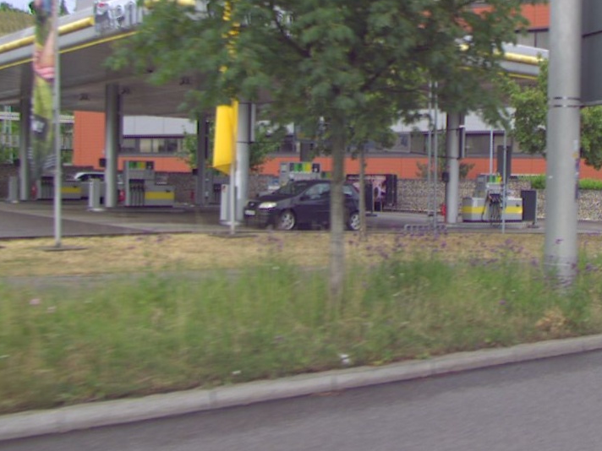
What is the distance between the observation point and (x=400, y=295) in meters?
9.90

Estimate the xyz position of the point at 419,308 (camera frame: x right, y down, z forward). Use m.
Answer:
(1.33, 0.89, 9.30)

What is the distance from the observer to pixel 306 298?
8.73 metres

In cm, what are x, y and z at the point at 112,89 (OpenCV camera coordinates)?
(-713, -499, 3244)

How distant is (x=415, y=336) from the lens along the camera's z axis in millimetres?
8272

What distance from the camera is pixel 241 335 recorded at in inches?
303

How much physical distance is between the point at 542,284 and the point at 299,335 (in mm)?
3730

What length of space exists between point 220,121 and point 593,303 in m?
9.72

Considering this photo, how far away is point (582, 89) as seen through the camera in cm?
1141

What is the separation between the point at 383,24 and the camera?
736 cm

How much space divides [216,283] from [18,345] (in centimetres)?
271

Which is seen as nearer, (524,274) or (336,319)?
(336,319)

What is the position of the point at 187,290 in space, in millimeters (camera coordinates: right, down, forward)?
(-1188, 669, 9048)

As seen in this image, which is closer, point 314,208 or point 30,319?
point 30,319

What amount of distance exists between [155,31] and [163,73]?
1.47 m

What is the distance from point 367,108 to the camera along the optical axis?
901 cm

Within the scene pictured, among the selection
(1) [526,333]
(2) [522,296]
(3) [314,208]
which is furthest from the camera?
(3) [314,208]

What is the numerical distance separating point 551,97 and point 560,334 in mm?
3847

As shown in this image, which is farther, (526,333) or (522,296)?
(522,296)

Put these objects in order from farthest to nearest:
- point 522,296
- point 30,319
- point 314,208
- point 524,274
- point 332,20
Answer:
point 314,208, point 524,274, point 522,296, point 332,20, point 30,319

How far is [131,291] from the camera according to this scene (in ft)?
29.1

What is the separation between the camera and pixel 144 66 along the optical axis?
10273 millimetres

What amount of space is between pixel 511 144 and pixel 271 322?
17.6 meters
